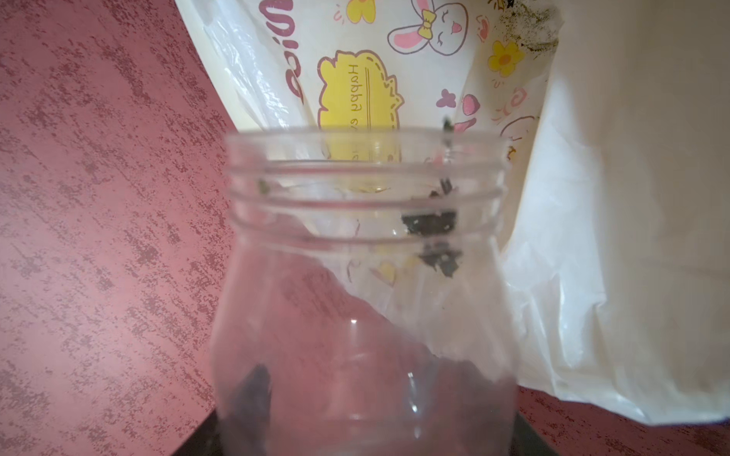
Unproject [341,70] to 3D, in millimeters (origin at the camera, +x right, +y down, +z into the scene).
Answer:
(-18, -113, 198)

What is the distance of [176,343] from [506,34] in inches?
20.57

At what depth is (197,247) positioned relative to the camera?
0.373 metres

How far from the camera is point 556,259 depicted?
96mm

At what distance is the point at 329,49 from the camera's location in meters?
0.193

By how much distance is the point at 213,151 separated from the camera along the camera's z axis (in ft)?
1.243

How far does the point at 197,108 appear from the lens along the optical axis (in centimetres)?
36.5

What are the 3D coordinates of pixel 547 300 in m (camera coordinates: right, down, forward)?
(0.068, 0.025, 0.097)

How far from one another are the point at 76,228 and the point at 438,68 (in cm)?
43.0

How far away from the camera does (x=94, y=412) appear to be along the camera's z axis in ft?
1.050

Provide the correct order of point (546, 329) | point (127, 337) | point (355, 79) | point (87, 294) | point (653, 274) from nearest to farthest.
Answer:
point (653, 274) → point (546, 329) → point (355, 79) → point (87, 294) → point (127, 337)

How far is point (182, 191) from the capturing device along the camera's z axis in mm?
360

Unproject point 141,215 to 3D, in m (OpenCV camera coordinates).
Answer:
(-0.292, -0.015, 0.336)

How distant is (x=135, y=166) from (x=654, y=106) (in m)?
0.467

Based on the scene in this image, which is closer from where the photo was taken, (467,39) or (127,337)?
(467,39)

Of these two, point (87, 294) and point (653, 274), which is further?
point (87, 294)

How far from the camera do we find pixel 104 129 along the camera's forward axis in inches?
12.32

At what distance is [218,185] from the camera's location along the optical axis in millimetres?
384

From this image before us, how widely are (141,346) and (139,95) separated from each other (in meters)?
0.309

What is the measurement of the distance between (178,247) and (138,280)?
5.9 centimetres

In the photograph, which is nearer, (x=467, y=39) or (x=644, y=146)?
(x=644, y=146)

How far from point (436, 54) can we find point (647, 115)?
6.23 inches

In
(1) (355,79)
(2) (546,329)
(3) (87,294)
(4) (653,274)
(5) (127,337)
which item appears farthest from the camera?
(5) (127,337)
